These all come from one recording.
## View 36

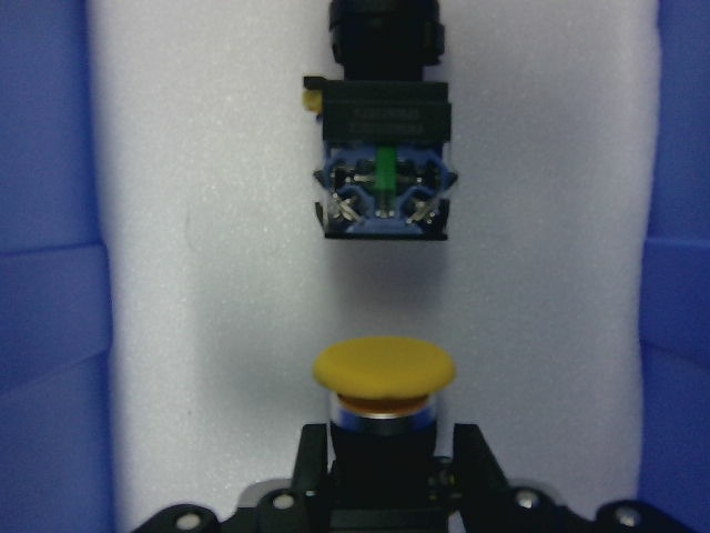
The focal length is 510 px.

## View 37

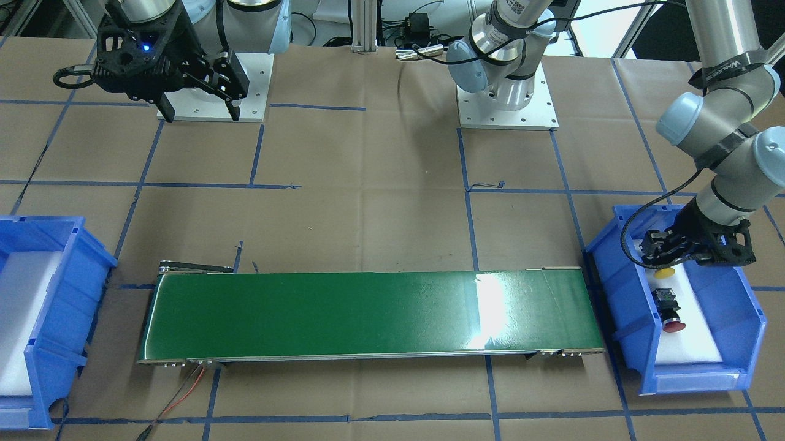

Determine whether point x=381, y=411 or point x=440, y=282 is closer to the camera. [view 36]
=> point x=381, y=411
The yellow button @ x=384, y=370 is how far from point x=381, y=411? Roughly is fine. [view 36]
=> 1 centimetre
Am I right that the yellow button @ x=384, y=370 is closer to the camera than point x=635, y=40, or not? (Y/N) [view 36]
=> Y
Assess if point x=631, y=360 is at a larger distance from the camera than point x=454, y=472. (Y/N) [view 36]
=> Y
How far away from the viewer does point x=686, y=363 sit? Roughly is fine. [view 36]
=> 15 centimetres
